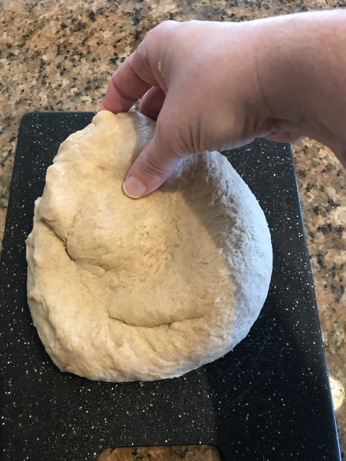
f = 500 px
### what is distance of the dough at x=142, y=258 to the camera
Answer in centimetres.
roughly 44.3 centimetres

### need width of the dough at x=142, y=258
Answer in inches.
roughly 8.6 inches

